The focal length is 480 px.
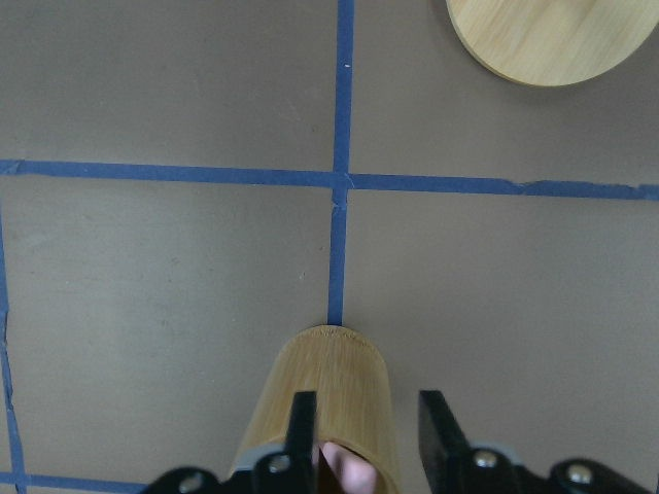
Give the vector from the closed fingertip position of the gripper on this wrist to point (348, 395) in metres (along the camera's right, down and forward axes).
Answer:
(-0.003, 0.016, 0.079)

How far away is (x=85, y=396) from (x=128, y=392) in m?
0.033

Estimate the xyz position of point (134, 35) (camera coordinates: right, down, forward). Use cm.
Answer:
(-12.2, -13.3, 29.8)

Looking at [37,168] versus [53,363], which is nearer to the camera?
[37,168]

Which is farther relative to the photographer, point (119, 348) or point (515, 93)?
point (119, 348)

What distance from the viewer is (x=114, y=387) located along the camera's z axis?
1.146 ft

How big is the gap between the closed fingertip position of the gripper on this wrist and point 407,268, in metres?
0.168

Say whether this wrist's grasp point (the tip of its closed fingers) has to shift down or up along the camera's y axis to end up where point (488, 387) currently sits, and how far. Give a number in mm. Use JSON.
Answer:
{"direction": "down", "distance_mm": 39}

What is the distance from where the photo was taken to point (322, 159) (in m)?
0.306

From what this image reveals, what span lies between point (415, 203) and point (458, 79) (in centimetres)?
7.9

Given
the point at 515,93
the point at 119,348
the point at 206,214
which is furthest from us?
the point at 119,348

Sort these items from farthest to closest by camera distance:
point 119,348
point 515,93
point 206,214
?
1. point 119,348
2. point 206,214
3. point 515,93

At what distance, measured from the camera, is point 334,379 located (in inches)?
9.95

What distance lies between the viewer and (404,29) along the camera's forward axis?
28.8 centimetres

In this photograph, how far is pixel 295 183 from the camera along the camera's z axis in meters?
0.310

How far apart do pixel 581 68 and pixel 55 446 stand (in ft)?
1.471

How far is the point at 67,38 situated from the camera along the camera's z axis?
0.301 metres

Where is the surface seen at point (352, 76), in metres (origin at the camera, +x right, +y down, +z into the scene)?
(0.014, -0.106, 0.295)

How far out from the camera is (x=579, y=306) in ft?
1.035

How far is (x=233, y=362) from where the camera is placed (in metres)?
0.339

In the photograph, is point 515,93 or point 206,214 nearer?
point 515,93

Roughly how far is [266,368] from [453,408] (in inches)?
5.30

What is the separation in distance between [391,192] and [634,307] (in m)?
0.177

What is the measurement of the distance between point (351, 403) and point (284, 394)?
0.115ft

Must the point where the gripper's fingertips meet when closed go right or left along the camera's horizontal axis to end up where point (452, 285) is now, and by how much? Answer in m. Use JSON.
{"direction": "right", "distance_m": 0.069}

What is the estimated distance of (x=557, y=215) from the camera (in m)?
0.305

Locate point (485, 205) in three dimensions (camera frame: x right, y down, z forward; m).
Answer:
(0.099, -0.028, 0.306)
